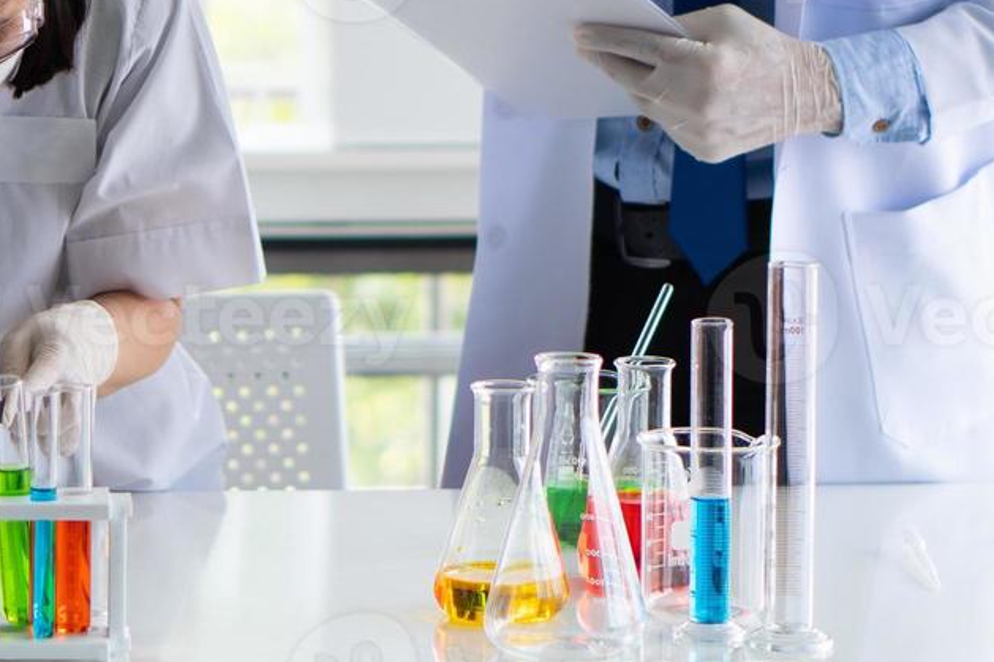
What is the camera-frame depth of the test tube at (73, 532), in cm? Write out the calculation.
Opposite edges: (74, 389), (73, 636)
Real size across the view ≈ 15.2 cm
Size in the image = sqrt((74 - 73)^2 + (636 - 389)^2) = 247 px
Focal length ≈ 5270 px
Depth = focal length * real size / size in the image = 5270 * 15.2 / 247 = 324.3 cm
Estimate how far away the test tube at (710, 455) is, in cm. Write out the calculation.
Opposite edges: (712, 318), (710, 627)
Real size across the view ≈ 19.3 cm
Size in the image = sqrt((712 - 710)^2 + (627 - 318)^2) = 309 px
Depth = focal length * real size / size in the image = 5270 * 19.3 / 309 = 329.2 cm
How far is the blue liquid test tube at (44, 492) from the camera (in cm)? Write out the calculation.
Opposite edges: (46, 394), (41, 639)
Real size across the view ≈ 15.1 cm
Size in the image = sqrt((46 - 41)^2 + (639 - 394)^2) = 245 px
Depth = focal length * real size / size in the image = 5270 * 15.1 / 245 = 324.8 cm
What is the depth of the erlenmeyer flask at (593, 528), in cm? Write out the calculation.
Opposite edges: (565, 354), (565, 652)
Real size across the view ≈ 18.6 cm
Size in the image = 652 - 354 = 298 px
Depth = focal length * real size / size in the image = 5270 * 18.6 / 298 = 328.9 cm
